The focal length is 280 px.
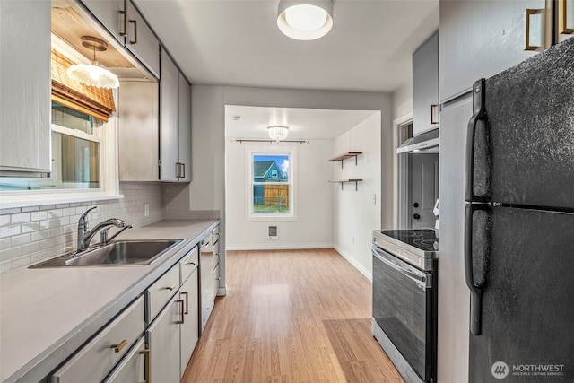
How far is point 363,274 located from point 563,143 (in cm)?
357

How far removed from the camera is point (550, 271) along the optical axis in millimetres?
826

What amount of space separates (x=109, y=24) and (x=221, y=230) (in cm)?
223

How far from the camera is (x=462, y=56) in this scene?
1351 millimetres

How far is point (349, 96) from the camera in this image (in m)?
3.37

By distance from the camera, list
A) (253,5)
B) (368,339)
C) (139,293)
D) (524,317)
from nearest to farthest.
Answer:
(524,317) → (139,293) → (253,5) → (368,339)

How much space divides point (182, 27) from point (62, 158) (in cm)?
120

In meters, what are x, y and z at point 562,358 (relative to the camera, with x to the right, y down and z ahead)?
(0.76, 0.46, 0.78)

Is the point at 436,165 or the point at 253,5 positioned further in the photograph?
the point at 436,165

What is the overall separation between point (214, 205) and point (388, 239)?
6.48ft

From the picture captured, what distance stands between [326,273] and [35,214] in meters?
3.49

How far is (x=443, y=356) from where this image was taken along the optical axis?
1.51 metres

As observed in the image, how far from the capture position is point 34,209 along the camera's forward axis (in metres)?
1.39

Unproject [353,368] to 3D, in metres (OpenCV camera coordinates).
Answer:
(0.46, 1.23, 1.96)

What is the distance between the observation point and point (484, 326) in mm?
1096

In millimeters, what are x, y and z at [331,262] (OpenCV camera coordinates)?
(748, 1194, 4766)

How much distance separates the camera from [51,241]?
149 centimetres

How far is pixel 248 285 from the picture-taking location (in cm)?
361

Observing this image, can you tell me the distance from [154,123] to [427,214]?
287cm

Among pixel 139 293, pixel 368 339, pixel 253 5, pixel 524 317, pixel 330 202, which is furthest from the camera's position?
pixel 330 202

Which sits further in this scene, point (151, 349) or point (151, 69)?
point (151, 69)

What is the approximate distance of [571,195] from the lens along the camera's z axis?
0.75m

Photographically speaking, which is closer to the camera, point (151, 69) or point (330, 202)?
point (151, 69)
